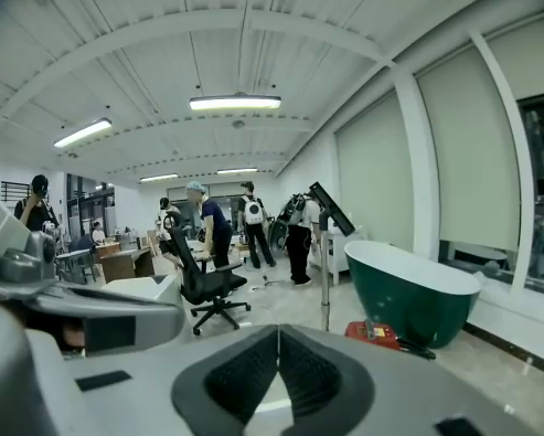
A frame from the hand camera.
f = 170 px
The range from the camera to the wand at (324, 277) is 650 mm.
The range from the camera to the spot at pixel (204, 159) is 4562 mm.
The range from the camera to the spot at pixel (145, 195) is 4660 mm.
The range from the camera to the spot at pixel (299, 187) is 4446 mm.
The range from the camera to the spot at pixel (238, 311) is 1655 mm.
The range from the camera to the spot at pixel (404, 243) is 1666 mm.
